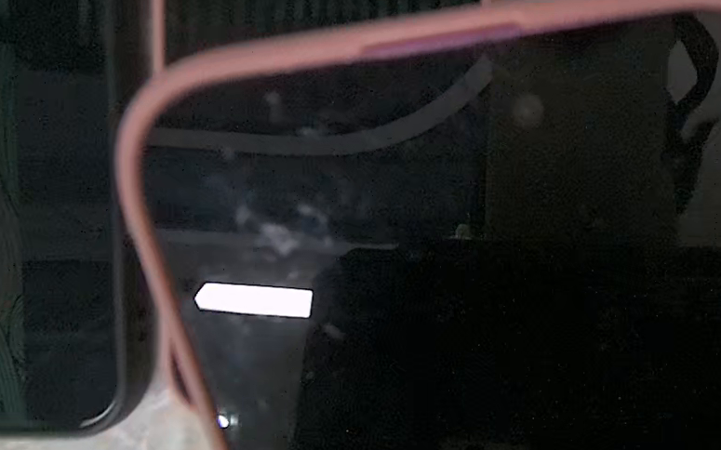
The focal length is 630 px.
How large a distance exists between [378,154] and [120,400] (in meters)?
0.122

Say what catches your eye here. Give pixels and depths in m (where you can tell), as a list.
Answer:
- pink case [597,15]: 0.059 m
- phone [502,296]

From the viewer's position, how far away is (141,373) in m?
0.169

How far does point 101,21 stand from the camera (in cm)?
16.1

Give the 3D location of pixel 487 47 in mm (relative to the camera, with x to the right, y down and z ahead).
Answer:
(13, -17, 63)

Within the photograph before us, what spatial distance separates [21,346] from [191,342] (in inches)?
4.23

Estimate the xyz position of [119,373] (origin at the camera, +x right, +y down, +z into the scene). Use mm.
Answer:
(-52, 32, 166)

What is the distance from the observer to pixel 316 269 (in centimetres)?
7.3

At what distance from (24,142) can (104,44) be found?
0.090 ft

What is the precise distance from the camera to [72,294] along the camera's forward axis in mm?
167

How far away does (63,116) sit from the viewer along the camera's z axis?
0.540ft

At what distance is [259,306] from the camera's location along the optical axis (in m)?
0.076

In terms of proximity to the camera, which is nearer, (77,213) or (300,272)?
(300,272)

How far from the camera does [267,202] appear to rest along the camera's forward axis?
0.073m

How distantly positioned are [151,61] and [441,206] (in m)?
0.111

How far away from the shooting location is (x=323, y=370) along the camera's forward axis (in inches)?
3.01

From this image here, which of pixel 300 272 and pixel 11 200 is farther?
pixel 11 200
